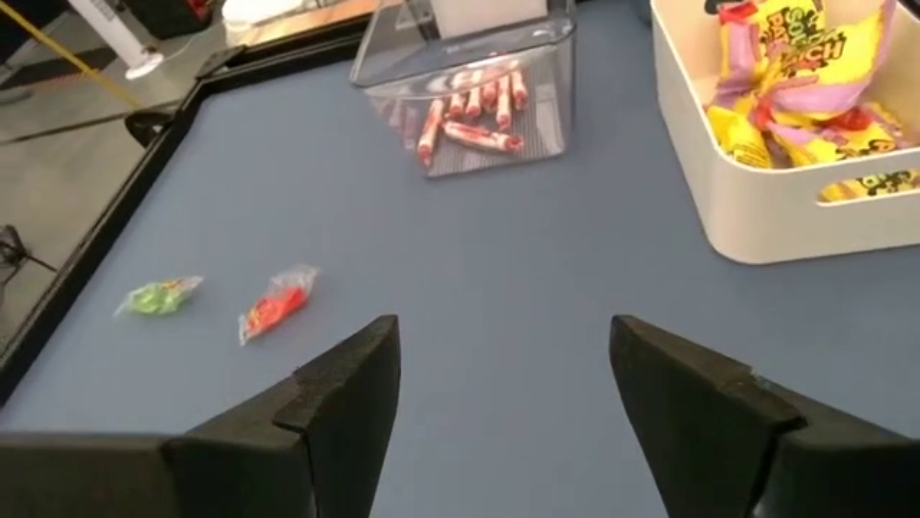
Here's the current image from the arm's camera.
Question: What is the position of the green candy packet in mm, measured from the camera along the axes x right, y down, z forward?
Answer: -254, 30, 385

